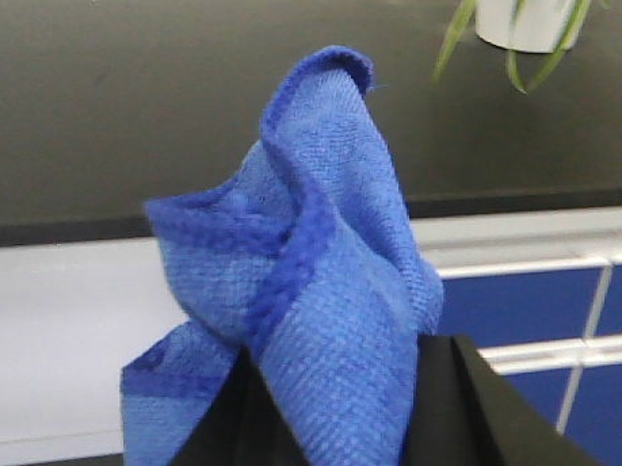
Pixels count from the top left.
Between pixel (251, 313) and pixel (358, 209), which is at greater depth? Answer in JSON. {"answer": "pixel (358, 209)"}
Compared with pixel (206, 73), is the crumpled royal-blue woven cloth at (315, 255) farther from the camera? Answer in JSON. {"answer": false}
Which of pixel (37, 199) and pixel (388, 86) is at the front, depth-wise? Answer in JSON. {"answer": "pixel (37, 199)"}
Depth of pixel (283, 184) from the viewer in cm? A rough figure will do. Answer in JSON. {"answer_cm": 11}
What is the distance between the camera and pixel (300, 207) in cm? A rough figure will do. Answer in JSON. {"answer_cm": 11}
